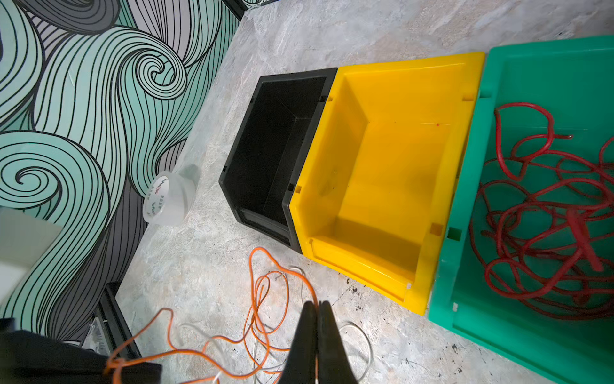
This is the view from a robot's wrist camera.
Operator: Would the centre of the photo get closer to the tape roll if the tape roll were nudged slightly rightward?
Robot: Yes.
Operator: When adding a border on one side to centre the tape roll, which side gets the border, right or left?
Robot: Left.
